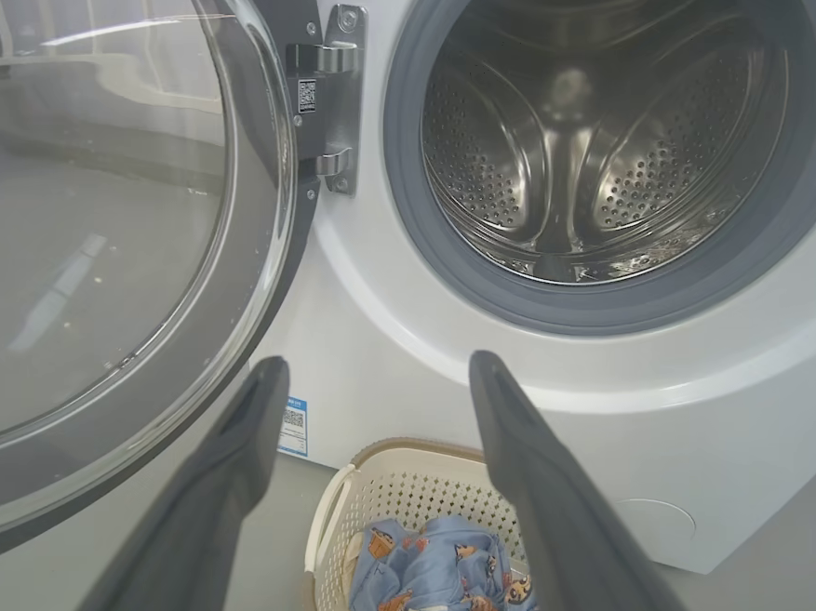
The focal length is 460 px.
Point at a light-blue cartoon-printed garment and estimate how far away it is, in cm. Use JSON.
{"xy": [431, 585], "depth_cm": 40.8}
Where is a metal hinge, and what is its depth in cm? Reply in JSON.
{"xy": [323, 64], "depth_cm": 30.4}
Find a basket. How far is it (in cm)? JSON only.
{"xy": [414, 480], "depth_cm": 49.9}
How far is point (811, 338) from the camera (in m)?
0.341
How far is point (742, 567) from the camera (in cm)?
53.1
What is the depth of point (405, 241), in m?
0.395
